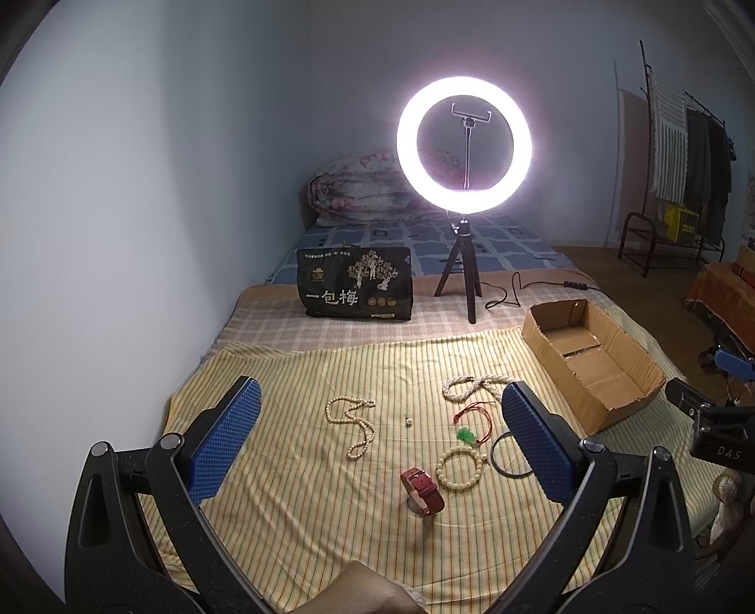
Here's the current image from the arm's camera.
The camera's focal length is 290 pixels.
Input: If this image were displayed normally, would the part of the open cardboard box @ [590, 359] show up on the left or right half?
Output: Right.
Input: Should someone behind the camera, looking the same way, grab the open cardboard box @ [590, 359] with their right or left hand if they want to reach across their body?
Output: Left.
